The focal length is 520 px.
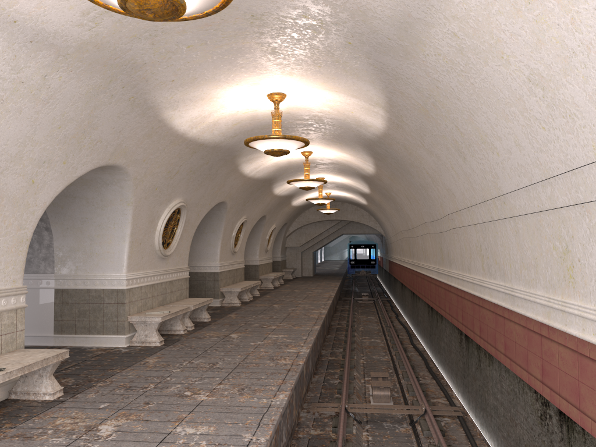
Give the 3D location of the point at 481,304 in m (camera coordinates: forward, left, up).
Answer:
(6.99, -2.49, -1.09)

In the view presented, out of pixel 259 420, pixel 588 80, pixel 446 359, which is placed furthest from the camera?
pixel 446 359

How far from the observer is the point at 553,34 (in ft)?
9.60

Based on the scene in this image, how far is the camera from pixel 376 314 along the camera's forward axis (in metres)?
21.2

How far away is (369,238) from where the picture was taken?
2074 inches

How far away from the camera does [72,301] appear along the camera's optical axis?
8.87m

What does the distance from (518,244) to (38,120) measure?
508 centimetres

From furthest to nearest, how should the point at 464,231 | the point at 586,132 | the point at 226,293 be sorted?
1. the point at 226,293
2. the point at 464,231
3. the point at 586,132

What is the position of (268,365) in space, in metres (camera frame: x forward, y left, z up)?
(7.26, 0.42, -2.00)

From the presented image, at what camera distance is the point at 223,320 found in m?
11.8

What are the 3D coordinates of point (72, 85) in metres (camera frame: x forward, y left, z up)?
(5.36, 2.34, 1.44)

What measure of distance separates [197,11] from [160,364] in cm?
545

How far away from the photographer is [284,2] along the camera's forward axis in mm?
4848

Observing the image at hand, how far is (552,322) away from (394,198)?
9695 mm

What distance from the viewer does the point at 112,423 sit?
4914mm

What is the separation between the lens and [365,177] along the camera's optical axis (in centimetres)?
1467

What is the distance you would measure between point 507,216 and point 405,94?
1.82 m

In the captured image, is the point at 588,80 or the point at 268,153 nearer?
the point at 588,80

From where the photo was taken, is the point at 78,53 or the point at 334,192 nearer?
the point at 78,53

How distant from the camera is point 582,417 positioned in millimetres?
3887

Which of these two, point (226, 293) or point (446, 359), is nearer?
point (446, 359)

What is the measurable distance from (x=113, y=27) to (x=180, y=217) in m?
6.22

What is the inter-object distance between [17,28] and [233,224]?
1137 cm
